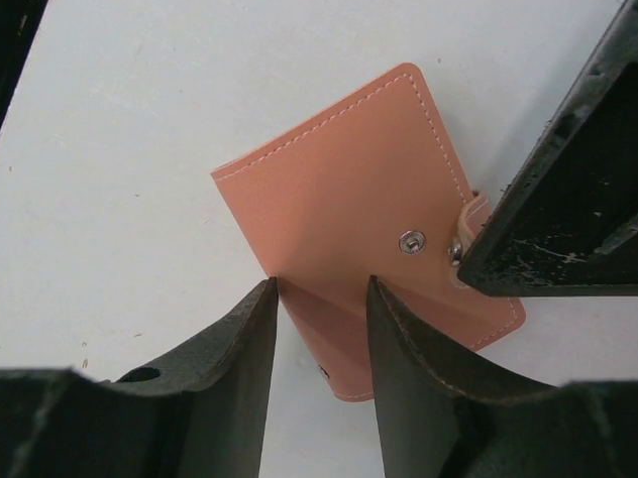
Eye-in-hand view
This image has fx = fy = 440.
Question: The spot at (43, 359) farther than the spot at (423, 97) by (m)?
Answer: Behind the spot at (423, 97), at a greater camera distance, sits the spot at (43, 359), by 0.042 m.

Question: Range to the card holder at (353, 214) (m)?
Answer: From the viewpoint of this photo, the card holder at (353, 214) is 0.142 m away.

Question: If I'm looking through this camera, how far away is the spot at (480, 159) (m)?
Answer: The range from the camera to the spot at (480, 159) is 0.164 m.

Question: What distance separates the spot at (438, 287) from the camera (m)?
Answer: Measured from the camera, the spot at (438, 287) is 0.151 m away.

Question: How far into the scene is the spot at (400, 71), counting from the camera (m)?
Answer: Seen from the camera, the spot at (400, 71) lies at a depth of 0.127 m.

Question: Give the depth of the spot at (202, 234) relative to the camera. In m, please.
Answer: The estimated depth of the spot at (202, 234) from the camera is 0.162 m.

Question: distance from camera to the spot at (66, 303) (m)?
Answer: Measured from the camera, the spot at (66, 303) is 0.165 m away.

